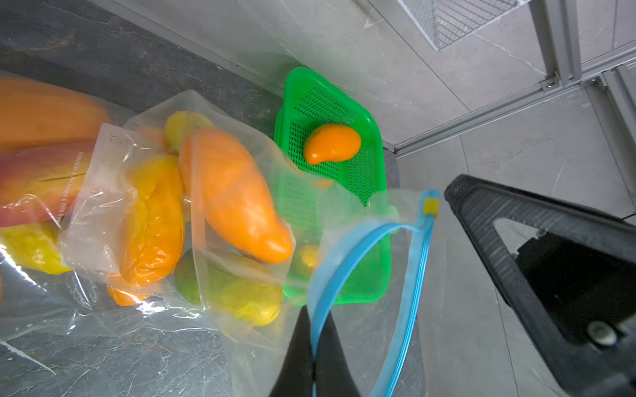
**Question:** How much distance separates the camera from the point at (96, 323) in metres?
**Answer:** Close to 0.244m.

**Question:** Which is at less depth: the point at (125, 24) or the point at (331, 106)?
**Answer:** The point at (125, 24) is nearer the lens.

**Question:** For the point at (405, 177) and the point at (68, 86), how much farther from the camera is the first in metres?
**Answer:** It's 0.553m deeper.

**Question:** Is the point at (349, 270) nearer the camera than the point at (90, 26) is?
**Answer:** yep

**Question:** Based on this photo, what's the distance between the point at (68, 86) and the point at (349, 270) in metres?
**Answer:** The distance is about 0.390m.

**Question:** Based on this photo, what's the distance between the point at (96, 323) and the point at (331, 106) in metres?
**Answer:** Looks like 0.468m.

